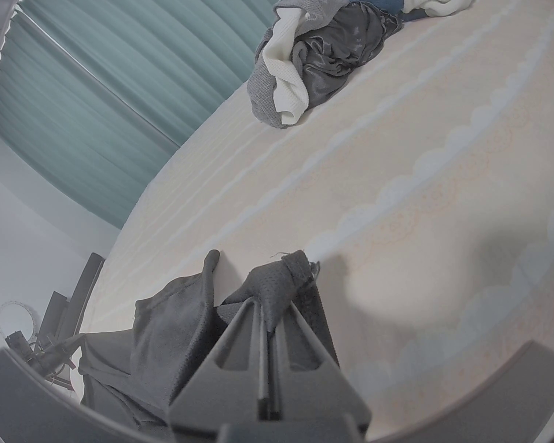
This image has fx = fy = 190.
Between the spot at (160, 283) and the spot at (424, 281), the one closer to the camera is the spot at (424, 281).
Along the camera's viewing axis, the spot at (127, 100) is 1.08 m out.
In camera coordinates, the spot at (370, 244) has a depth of 0.10 m.
